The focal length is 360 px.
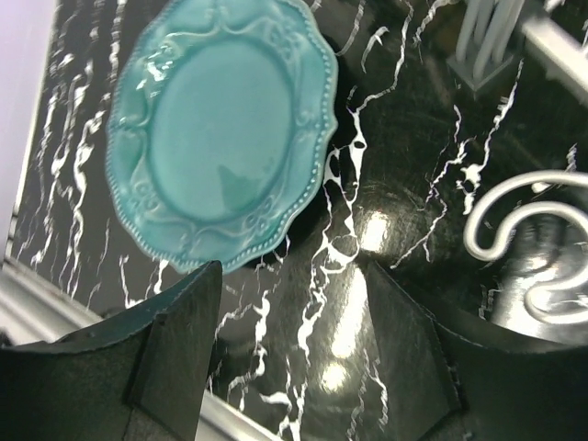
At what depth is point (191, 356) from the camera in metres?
0.106

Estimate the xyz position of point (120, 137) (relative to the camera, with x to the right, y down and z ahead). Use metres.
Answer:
(-0.145, -0.072, 0.293)

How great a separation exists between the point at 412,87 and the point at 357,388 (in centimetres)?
17.9

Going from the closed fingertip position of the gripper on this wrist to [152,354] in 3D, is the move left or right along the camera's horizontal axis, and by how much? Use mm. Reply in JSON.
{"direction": "left", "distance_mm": 30}

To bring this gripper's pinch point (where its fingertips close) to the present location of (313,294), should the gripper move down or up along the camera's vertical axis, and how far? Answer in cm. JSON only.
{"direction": "down", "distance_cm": 2.5}

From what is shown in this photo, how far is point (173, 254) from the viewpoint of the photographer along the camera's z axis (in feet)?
0.844

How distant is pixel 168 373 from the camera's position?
89 millimetres

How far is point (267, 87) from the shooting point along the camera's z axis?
0.796 ft

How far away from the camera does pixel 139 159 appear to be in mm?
292

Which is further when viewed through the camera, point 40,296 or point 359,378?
point 40,296

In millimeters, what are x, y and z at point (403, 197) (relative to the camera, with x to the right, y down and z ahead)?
(61, -16, 206)

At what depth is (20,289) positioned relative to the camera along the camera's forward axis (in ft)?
1.347

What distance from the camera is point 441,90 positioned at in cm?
19.8

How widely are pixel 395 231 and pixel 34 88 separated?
16.98 inches

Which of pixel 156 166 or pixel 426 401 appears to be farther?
pixel 156 166

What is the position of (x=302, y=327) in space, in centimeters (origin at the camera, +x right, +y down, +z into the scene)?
(0.3, 6.7, 23.3)

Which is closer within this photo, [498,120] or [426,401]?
[426,401]

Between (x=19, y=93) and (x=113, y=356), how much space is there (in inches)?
19.37

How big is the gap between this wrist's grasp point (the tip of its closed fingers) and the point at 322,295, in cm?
8.4

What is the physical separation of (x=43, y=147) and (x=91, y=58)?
114 millimetres

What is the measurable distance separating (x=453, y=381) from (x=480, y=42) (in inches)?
7.42

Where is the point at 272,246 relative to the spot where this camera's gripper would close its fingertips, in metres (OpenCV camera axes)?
(-0.014, -0.006, 0.070)

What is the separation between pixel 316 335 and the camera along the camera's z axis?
228 mm

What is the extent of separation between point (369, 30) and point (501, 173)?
4.56 inches

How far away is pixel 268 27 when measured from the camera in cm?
23.2

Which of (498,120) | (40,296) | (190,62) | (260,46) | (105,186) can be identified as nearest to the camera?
(498,120)

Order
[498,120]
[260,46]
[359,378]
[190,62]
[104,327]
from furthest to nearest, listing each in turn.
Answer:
[190,62] > [260,46] > [359,378] > [498,120] > [104,327]
